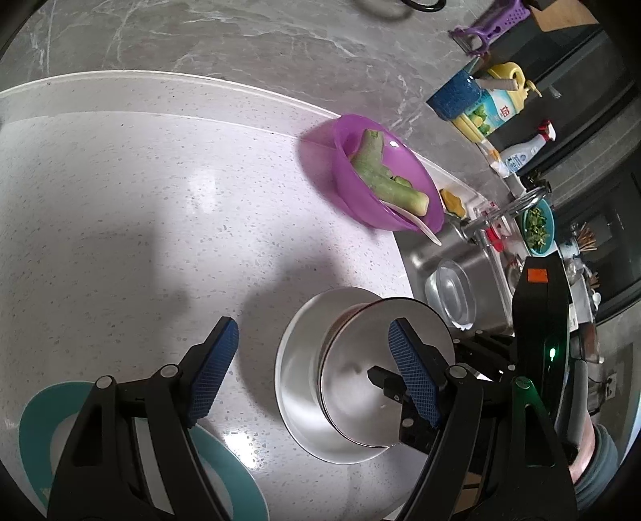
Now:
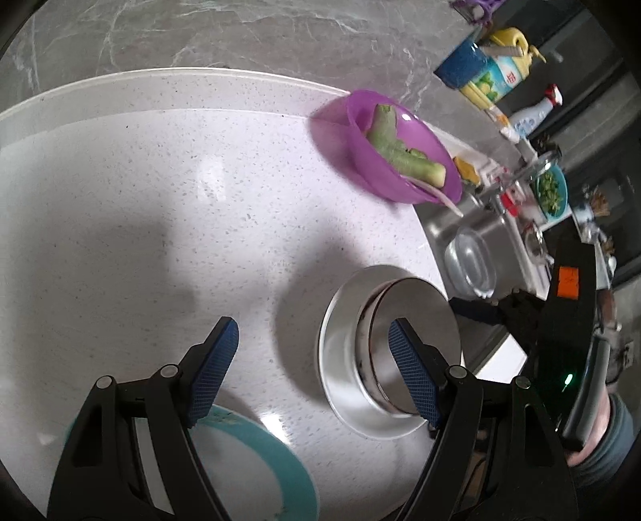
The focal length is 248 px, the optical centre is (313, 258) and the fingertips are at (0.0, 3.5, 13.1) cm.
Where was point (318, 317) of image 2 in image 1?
[283, 334]
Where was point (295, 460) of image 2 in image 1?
[248, 476]
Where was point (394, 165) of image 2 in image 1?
[376, 191]
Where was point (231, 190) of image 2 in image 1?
[211, 200]
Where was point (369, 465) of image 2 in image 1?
[327, 489]
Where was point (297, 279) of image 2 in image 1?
[265, 294]
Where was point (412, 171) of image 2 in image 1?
[395, 198]
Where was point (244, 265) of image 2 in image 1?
[214, 275]
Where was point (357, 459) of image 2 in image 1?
[315, 482]
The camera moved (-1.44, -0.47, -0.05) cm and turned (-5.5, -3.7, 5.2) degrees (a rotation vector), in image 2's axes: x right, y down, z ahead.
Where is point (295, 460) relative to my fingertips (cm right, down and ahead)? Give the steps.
Same point in image 1: (248, 476)
Lens distortion: too large to triangulate
Estimated depth ≈ 15.4 cm
Right of the camera ≈ -1.5 cm
Down from the camera ≈ 16.6 cm
From the fingertips = (right, down, depth) − fingertips = (-1.5, 16.6, 15.4) − (0.0, 3.5, 13.1) = (-1.5, 13.1, 2.3) cm
If I closed now, would that point be between the fingertips? no
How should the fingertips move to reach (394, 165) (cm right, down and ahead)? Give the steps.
Same point in image 1: (376, 191)
Lens distortion: small
With the camera's turn undone = (376, 191) rotated by (5.5, 3.7, -5.2) degrees = (388, 157)
Parallax in y = 157 − 165 = -8 px, too small to triangulate
Estimated depth ≈ 28.6 cm
Right of the camera ≈ 10.2 cm
Down from the camera ≈ -11.8 cm
From the fingertips = (right, down, depth) − fingertips = (10.2, -11.8, 28.6) − (0.0, 3.5, 13.1) = (10.2, -15.3, 15.5) cm
If I closed now, would that point be between the fingertips? no
